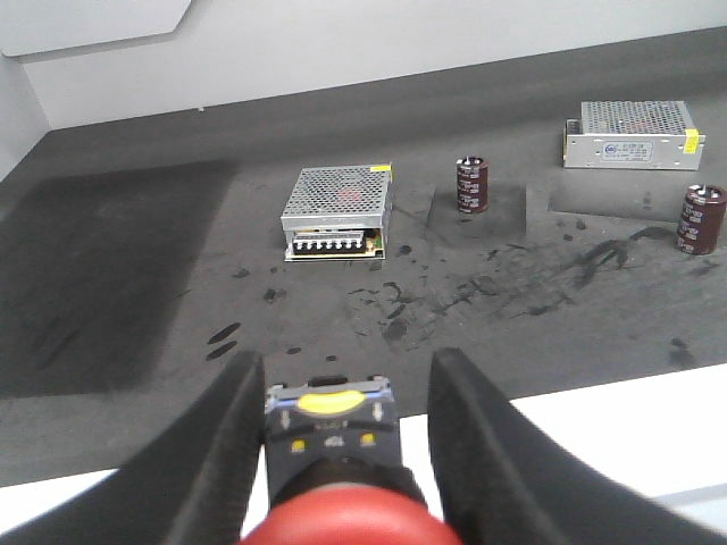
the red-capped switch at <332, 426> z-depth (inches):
4
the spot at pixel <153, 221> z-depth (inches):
25
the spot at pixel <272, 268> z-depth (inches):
21
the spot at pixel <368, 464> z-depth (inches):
4
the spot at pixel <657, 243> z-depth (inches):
19
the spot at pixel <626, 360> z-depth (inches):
15
